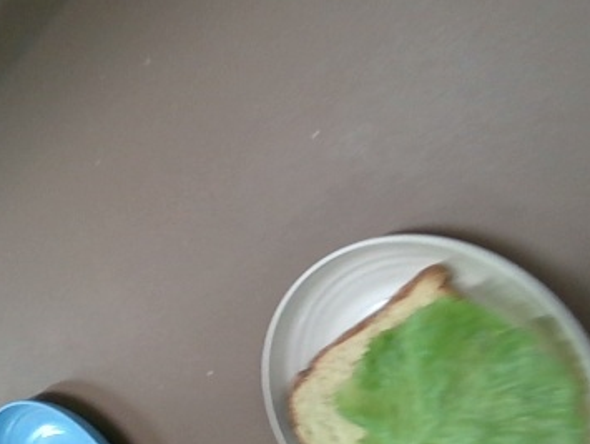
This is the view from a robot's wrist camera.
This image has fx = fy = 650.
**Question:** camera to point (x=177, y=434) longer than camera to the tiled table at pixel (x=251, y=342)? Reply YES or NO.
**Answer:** I don't see the tiled table anywhere in the frame.

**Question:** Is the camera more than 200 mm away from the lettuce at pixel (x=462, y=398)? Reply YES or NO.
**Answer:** YES.

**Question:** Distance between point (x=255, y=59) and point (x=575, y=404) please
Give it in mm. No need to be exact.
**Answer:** 265 mm.

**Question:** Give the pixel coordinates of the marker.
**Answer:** No marker in view, so I can't say.

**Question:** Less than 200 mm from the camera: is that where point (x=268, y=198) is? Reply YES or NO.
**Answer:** NO.

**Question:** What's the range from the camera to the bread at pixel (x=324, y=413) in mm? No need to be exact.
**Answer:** 390 mm.

